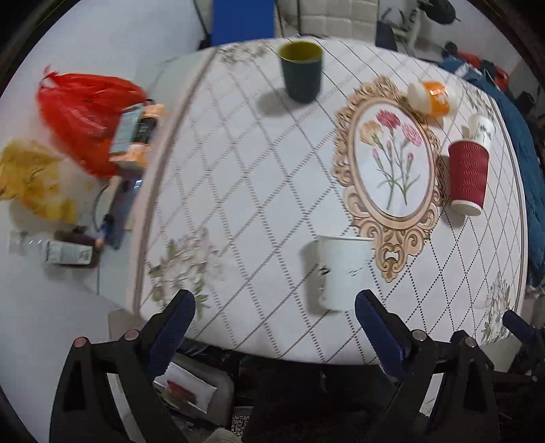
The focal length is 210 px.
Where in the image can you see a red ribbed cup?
(467, 177)

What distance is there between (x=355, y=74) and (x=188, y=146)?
0.39 metres

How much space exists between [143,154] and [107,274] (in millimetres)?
278

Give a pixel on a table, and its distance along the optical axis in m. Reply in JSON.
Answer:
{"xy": [238, 191], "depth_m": 0.328}

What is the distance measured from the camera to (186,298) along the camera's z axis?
0.330 feet

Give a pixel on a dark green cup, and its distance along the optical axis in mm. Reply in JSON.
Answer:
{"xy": [301, 70], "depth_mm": 249}

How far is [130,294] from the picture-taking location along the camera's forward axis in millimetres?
334

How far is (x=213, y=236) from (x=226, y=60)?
1.453ft

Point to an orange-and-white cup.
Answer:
[431,97]

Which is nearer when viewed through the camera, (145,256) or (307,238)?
(307,238)

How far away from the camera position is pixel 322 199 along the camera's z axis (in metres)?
0.31

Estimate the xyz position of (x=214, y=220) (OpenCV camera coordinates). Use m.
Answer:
(-0.095, -0.016, 0.327)

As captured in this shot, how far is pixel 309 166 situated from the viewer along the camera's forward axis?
31.7 cm

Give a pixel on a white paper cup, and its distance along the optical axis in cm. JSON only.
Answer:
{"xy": [341, 273], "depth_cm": 22.9}

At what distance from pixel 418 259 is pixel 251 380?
0.76 m

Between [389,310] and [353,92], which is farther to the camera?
[353,92]

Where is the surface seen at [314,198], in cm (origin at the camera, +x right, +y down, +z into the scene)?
(6.1, -4.9, 30.9)

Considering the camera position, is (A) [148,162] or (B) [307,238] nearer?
(B) [307,238]

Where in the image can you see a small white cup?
(482,128)

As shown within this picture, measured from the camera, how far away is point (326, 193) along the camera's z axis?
0.31 meters

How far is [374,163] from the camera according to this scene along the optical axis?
302 millimetres

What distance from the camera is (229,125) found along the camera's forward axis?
1.150 feet

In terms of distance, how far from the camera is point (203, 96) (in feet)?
1.23
